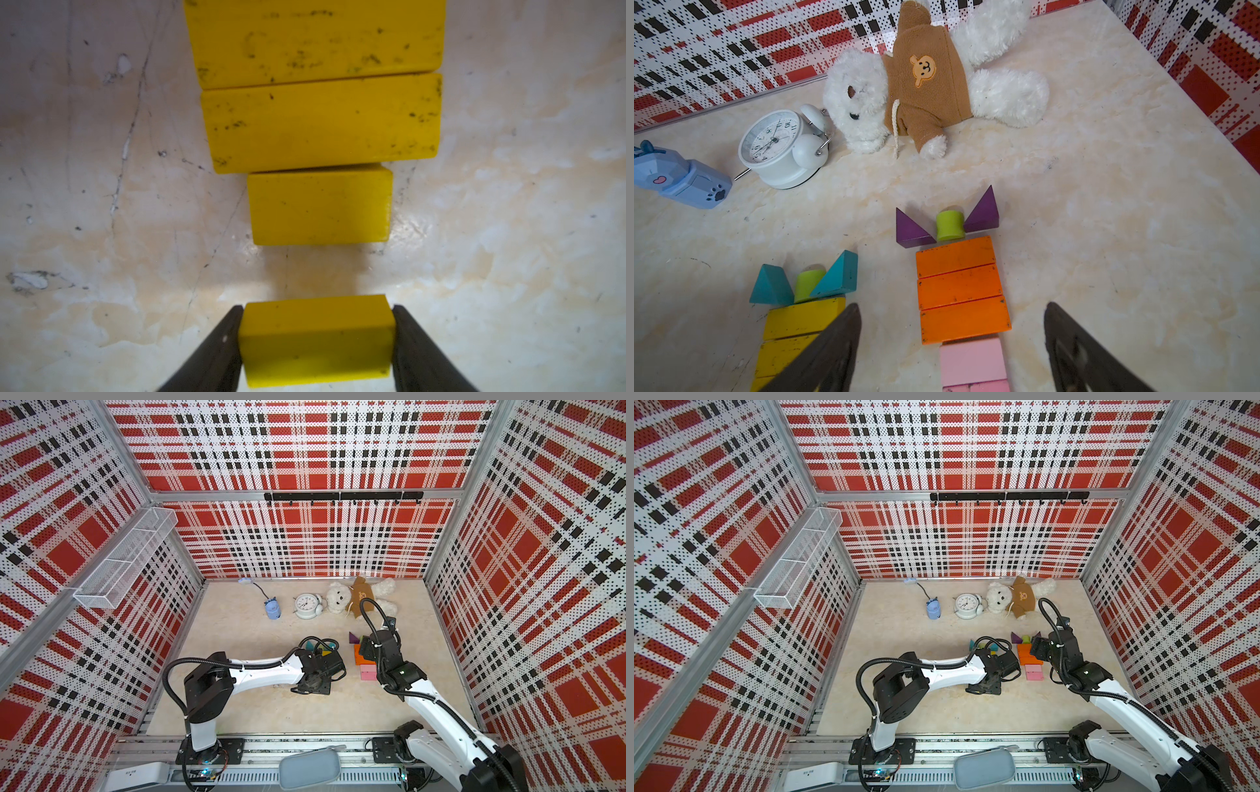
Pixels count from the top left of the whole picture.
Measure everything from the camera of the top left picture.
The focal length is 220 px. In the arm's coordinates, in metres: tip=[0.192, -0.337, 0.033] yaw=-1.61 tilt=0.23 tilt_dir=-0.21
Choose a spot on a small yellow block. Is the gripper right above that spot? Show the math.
Small yellow block: at (314, 342)
Going straight down, the gripper lands at: (316, 319)
Gap right in the picture ≈ -0.001 m
Gap up in the picture ≈ 0.002 m
Picture right, in the arm's axes = (cos(yaw), sin(yaw)) = (cos(-1.61), sin(-1.61)) = (-0.039, -0.999)
Picture up, in the arm's axes = (-sin(yaw), cos(yaw)) = (0.999, -0.039)
Move = gap right × picture right + gap up × picture up = -0.001 × (-0.039, -0.999) + 0.002 × (0.999, -0.039) = (0.002, 0.001) m
New position = tip + move = (0.192, -0.337) + (0.002, 0.001) = (0.194, -0.336) m
Distance to move = √(0.002² + 0.001²) = 0.002 m
Lined up (within 0.02 m)? 0.002 < 0.02, so yes
